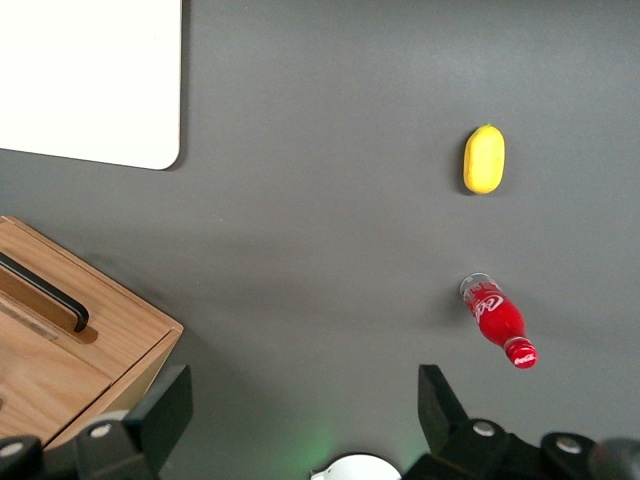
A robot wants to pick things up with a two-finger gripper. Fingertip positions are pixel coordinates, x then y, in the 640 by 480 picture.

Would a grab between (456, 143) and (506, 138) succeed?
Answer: Yes

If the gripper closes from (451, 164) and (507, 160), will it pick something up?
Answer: Yes

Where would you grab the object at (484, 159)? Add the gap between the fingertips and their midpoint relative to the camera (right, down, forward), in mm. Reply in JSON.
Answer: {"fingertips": [[454, 160], [505, 159]], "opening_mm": 65, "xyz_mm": [204, -106, 505]}

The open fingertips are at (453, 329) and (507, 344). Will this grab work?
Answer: No

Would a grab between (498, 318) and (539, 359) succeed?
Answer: Yes

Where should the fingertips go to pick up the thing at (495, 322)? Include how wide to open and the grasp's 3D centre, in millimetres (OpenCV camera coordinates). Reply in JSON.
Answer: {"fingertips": [[491, 351], [530, 327]], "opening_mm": 49, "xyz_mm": [206, 110, 424]}

